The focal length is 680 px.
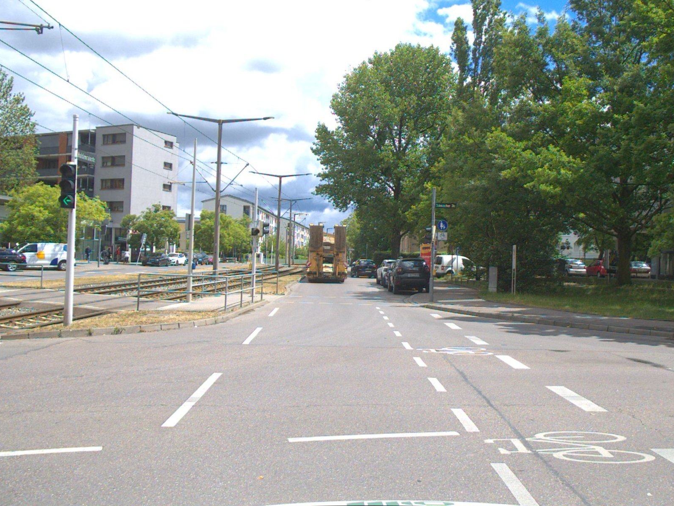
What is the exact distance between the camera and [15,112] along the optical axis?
3020 inches

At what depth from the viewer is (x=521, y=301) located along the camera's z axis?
24.1m

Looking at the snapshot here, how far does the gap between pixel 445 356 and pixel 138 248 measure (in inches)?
2714

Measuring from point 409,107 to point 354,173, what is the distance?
769cm

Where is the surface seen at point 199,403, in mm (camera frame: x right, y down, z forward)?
(-1461, 1528, 7328)

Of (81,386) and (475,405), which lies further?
(81,386)

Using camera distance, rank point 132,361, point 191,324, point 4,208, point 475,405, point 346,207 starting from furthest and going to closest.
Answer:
1. point 346,207
2. point 4,208
3. point 191,324
4. point 132,361
5. point 475,405

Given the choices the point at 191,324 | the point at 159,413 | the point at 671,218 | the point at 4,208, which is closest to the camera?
the point at 159,413

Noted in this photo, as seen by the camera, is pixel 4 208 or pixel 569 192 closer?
pixel 569 192

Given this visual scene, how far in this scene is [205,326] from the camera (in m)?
15.3

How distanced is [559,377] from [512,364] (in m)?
1.20

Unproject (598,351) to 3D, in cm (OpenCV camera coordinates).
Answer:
(478, 171, 1224)

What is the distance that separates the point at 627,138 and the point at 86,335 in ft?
57.5

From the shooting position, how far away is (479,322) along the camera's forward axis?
17494mm

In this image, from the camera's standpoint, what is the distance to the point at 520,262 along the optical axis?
2876 centimetres

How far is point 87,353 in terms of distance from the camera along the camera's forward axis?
10.9 m

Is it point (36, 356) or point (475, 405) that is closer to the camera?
point (475, 405)

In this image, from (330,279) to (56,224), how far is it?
24873 mm

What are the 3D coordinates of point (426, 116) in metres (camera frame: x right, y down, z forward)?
(8.42, -12.30, 63.77)

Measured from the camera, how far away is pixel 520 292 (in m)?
29.4

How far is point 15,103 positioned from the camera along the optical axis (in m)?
75.2

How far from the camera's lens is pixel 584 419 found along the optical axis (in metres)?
6.52

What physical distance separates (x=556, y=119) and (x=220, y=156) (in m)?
23.5
